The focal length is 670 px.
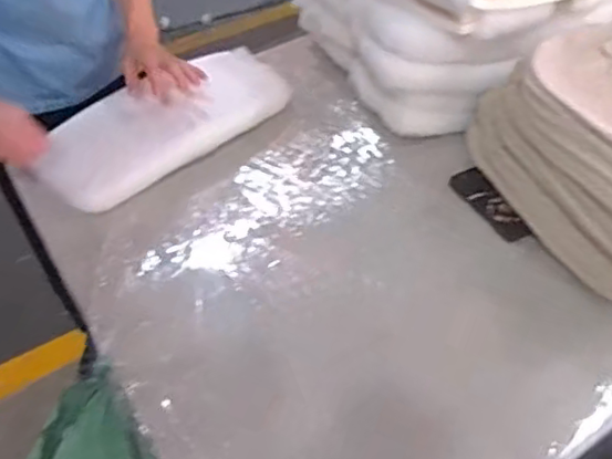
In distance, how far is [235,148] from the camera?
1.233 m

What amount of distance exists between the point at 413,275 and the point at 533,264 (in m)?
0.185

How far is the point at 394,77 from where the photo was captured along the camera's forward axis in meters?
1.120

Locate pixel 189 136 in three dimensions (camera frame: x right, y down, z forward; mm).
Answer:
(-208, -167, 1206)

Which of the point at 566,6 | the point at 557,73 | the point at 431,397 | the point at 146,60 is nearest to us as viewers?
the point at 431,397

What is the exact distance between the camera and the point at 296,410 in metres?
0.871

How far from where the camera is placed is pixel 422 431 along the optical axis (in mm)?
828

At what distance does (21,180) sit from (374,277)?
67.9 centimetres

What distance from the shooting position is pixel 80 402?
972mm

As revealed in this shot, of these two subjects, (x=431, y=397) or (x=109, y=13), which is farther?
(x=109, y=13)

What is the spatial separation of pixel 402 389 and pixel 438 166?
0.448 meters

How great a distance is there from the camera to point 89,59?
1.312m

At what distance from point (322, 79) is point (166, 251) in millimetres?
525

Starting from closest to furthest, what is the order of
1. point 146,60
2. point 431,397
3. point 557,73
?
1. point 431,397
2. point 557,73
3. point 146,60

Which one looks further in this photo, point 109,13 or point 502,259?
point 109,13

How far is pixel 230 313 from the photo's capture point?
38.25 inches

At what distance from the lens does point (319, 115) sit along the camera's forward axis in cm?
129.5

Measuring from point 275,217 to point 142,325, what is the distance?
29.6 cm

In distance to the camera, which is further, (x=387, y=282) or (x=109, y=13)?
(x=109, y=13)

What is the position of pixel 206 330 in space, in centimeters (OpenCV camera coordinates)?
(-14.0, 14.2, 94.6)

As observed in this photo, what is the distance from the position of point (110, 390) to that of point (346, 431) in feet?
1.105

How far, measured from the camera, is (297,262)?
105.3 cm

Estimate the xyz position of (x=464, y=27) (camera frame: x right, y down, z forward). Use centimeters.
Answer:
(24.3, -31.1, 100.9)
